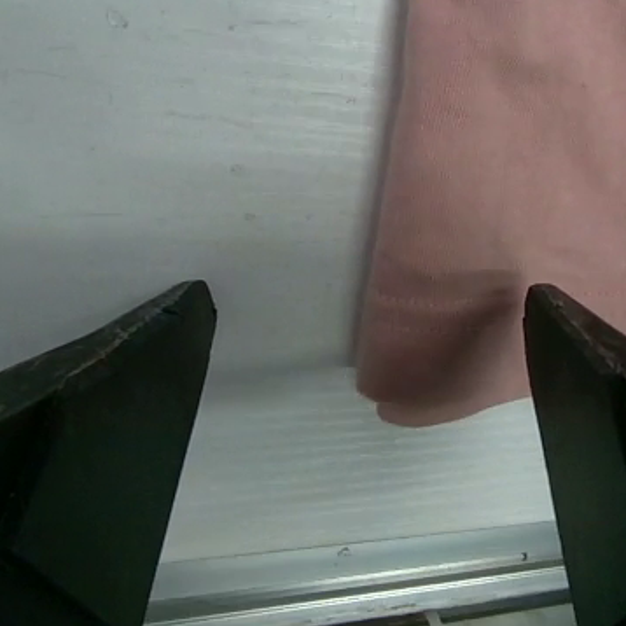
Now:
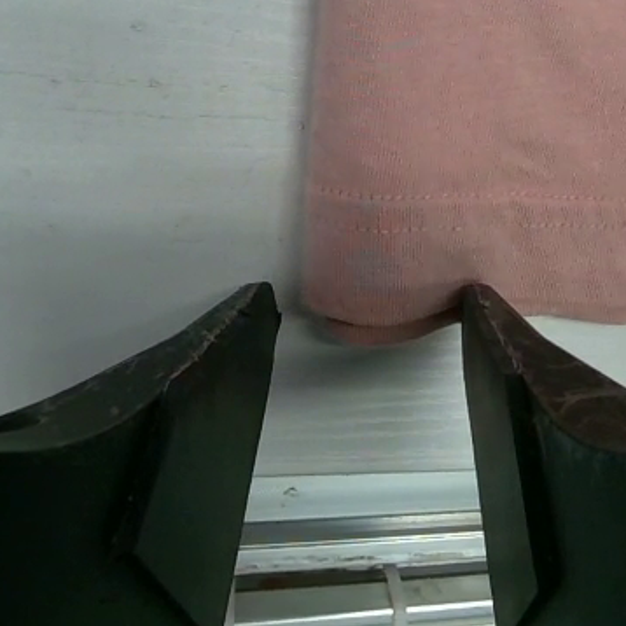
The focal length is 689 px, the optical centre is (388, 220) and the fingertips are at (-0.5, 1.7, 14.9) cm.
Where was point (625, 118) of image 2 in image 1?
out of view
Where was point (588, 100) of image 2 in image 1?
[617, 212]
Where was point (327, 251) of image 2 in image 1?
[389, 350]
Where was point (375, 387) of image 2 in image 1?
[425, 461]
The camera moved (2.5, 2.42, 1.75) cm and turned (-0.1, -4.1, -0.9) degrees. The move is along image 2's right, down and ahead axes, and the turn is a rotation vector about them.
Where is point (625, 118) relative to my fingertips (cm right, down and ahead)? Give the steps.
Match in image 1: out of view, so can't triangulate
Depth: about 14.7 cm
Right of the camera = (x - centre x) * depth / focal length = (625 - 388) * 14.7 / 689 = 5.1 cm
Down from the camera = (y - centre y) * depth / focal length = (118 - 220) * 14.7 / 689 = -2.2 cm
Offset = (right, down, depth) - fingertips = (5.1, -2.2, 14.7) - (-0.5, 1.7, 14.9) = (5.6, -3.9, -0.2) cm
Would the fingertips close on that exact spot? no
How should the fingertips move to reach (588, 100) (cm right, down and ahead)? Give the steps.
Match in image 1: (617, 212)
Lens distortion: small
With the camera's turn undone = (617, 212) rotated by (0.1, 4.1, 0.9) degrees = (673, 215)
Parallax in y = 215 - 100 = 115 px
Pixels from centre = 215 - 220 = -5 px
Depth = (focal length * move down - pixels from centre * move ahead) / parallax = (689 * 2.42 - (-5) * 1.75) / 115 = (1667.38 - (-8.75)) / 115 = 1676.13 / 115 = 14.6 cm
Right of the camera = (x - centre x) * depth / focal length = (588 - 388) * 14.6 / 689 = 4.2 cm
Down from the camera = (y - centre y) * depth / focal length = (100 - 220) * 14.6 / 689 = -2.5 cm
Offset = (right, down, depth) - fingertips = (4.2, -2.5, 14.6) - (-0.5, 1.7, 14.9) = (4.7, -4.2, -0.3) cm
Would the fingertips close on that exact spot? no
